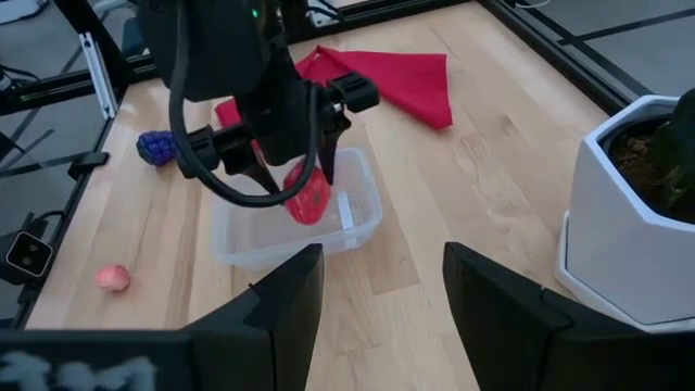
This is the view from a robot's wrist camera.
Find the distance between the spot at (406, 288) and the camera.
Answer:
The camera is 33.7 centimetres from the spot at (406, 288).
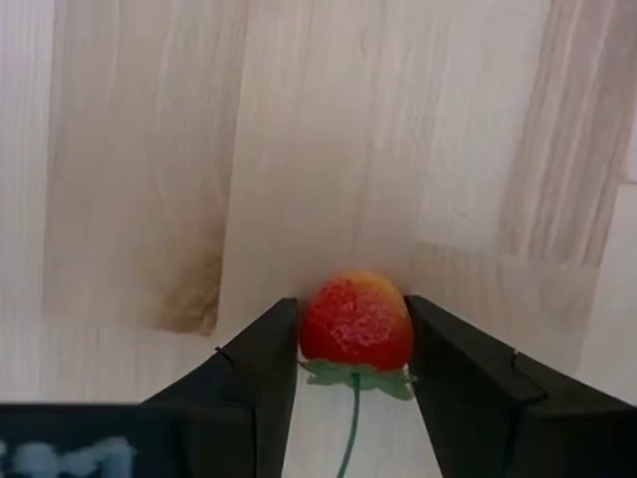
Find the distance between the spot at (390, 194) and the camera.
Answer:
The camera is 10.4 centimetres from the spot at (390, 194).
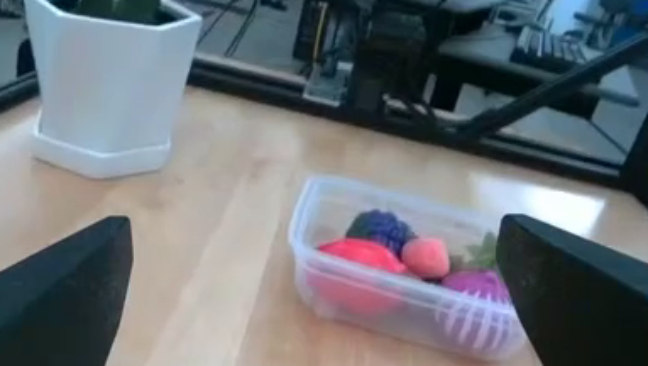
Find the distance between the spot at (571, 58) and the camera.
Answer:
The camera is 101.7 centimetres from the spot at (571, 58).
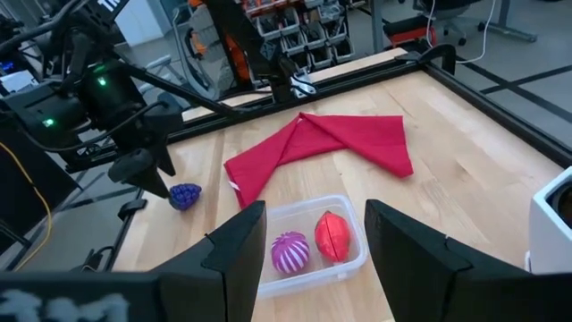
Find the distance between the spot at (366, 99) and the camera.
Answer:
The camera is 70.6 centimetres from the spot at (366, 99).
